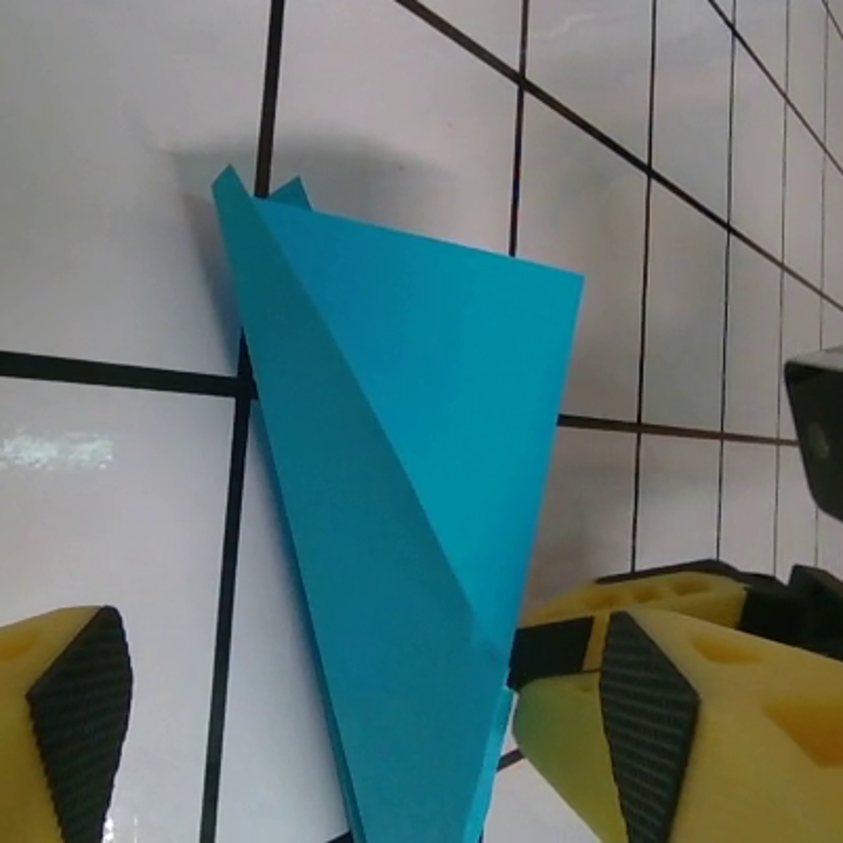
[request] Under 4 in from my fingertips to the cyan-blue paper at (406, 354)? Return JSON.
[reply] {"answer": true}
